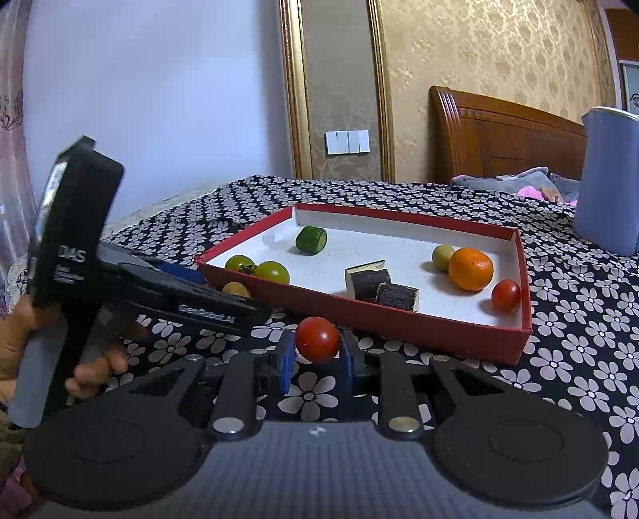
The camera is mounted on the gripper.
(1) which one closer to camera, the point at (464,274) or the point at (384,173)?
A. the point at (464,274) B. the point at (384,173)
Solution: A.
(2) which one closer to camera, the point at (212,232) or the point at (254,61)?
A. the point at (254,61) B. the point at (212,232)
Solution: B.
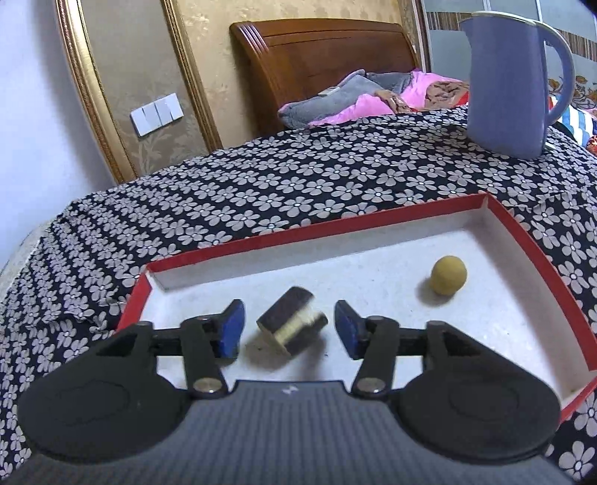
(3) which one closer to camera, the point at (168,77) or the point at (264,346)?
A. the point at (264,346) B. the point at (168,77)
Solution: A.
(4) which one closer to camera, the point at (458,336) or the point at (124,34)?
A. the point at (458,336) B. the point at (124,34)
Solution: A.
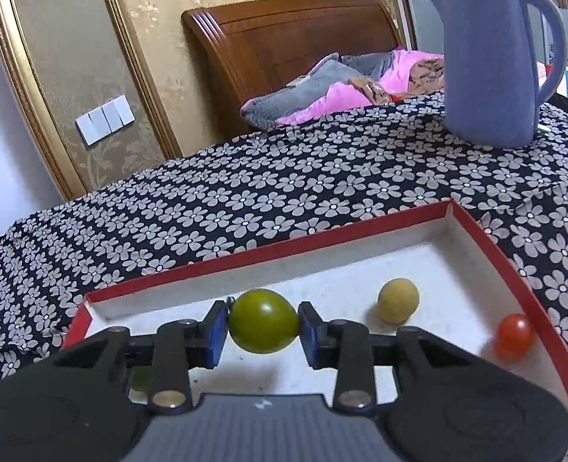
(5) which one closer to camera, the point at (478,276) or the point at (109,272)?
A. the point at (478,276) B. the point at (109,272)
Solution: A.
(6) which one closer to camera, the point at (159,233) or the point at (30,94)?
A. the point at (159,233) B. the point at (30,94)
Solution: A.
